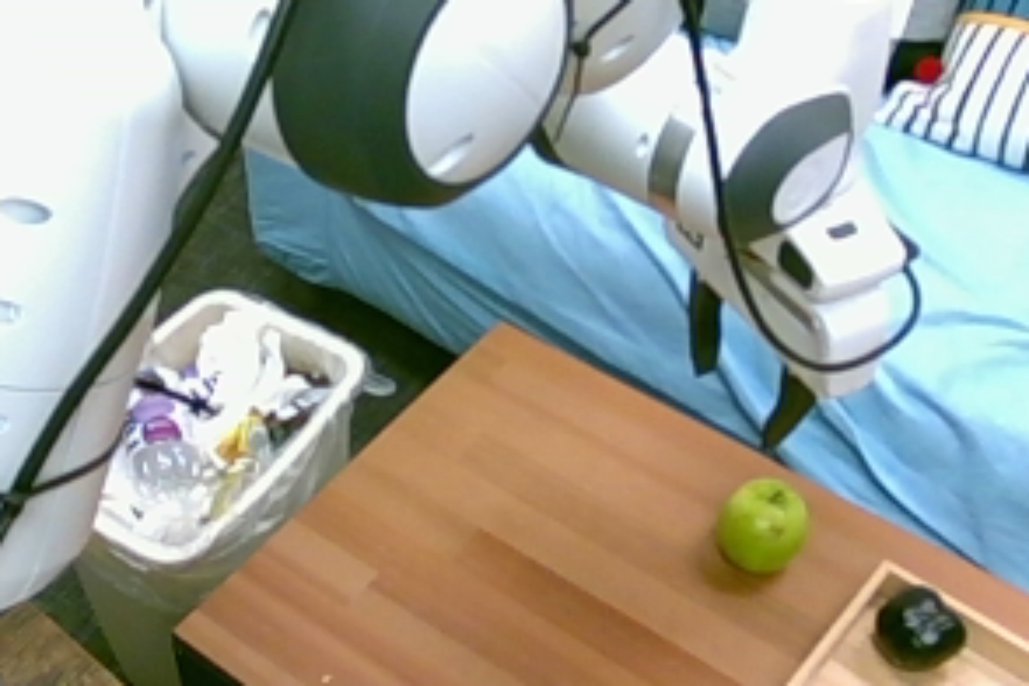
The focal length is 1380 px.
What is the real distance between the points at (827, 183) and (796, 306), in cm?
12.3
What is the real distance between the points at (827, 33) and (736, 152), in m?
0.091
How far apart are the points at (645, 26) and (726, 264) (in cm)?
41.0
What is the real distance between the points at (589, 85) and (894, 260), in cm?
33.0
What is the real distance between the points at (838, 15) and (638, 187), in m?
0.141
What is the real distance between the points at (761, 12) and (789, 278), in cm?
17.4
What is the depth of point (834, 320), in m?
0.847
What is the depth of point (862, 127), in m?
0.820
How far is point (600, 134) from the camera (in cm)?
79.5
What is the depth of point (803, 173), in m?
0.762
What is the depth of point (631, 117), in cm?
77.9
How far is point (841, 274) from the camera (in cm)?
83.3
